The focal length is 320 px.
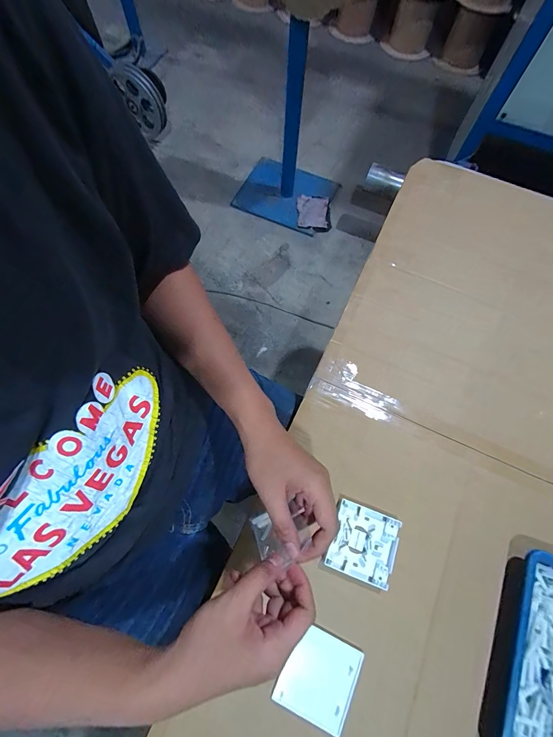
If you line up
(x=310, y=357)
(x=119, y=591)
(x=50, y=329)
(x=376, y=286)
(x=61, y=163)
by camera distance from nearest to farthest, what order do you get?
(x=61, y=163), (x=50, y=329), (x=119, y=591), (x=376, y=286), (x=310, y=357)

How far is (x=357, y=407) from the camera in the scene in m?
0.512

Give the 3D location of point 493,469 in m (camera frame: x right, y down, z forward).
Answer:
(0.326, 0.152, 0.485)

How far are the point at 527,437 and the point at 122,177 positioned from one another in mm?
625

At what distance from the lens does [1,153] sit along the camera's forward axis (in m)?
0.176

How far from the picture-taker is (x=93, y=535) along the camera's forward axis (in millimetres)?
295

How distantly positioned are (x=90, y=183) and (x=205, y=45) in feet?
8.547

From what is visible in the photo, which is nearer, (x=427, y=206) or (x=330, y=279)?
(x=427, y=206)

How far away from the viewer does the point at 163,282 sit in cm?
37.7

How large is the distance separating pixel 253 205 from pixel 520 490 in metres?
1.579

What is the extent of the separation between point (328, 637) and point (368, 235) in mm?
1550

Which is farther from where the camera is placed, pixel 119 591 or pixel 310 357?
pixel 310 357

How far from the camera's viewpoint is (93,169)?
0.226 m

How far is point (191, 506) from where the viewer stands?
40.0 cm

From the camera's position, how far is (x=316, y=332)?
1.368 metres

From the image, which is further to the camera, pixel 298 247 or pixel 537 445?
pixel 298 247

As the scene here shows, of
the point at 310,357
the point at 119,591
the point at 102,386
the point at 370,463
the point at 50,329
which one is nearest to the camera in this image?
the point at 50,329

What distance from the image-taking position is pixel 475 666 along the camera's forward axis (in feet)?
1.257

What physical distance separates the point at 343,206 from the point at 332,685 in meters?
1.725

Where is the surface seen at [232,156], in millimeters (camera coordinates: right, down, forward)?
(-234, -1136, 1726)

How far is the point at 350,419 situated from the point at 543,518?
0.306 meters

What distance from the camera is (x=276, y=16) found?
1.922 meters

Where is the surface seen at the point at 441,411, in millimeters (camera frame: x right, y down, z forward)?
(265, 69, 519)
